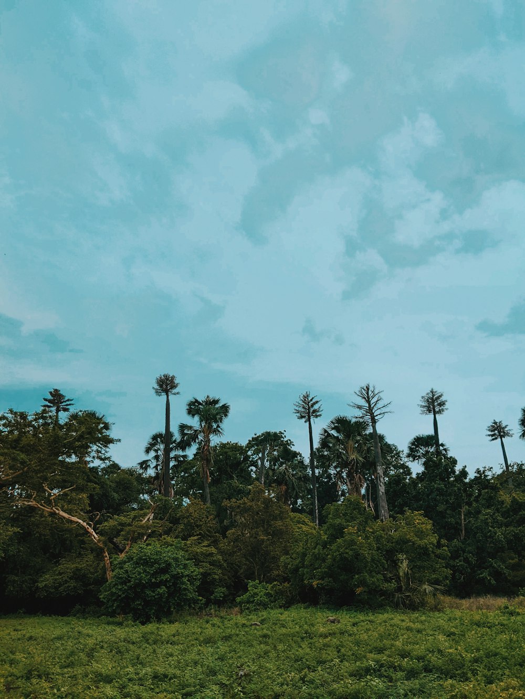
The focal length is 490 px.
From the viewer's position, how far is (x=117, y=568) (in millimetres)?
21578

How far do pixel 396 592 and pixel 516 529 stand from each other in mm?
13103

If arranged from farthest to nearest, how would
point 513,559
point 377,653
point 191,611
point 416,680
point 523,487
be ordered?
point 523,487 > point 513,559 > point 191,611 > point 377,653 > point 416,680

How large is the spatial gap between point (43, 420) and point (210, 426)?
14499 mm

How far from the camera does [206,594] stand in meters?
23.5

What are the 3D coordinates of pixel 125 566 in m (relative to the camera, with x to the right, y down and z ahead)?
(-5.85, 9.29, 21.12)

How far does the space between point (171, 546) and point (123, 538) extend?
3387 millimetres

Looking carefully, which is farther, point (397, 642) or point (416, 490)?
point (416, 490)

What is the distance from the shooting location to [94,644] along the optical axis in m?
13.9

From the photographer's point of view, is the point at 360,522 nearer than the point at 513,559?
Yes

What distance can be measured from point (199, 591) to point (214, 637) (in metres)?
9.44

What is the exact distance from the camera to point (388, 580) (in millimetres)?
19609

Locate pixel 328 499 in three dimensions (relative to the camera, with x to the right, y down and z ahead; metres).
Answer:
(6.57, 15.02, 49.25)

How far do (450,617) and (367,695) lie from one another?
717cm

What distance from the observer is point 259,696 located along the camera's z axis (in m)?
9.51

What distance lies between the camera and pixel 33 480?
2473 centimetres

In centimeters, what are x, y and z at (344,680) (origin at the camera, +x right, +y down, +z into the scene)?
(162, 657, 978)

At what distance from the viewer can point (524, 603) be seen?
785 inches

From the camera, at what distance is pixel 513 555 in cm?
2823

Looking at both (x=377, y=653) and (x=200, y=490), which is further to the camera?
(x=200, y=490)

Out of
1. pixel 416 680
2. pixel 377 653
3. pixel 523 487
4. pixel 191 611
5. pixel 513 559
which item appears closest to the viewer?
pixel 416 680

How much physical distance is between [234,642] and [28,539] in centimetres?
1745

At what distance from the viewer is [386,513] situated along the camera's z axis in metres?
30.4
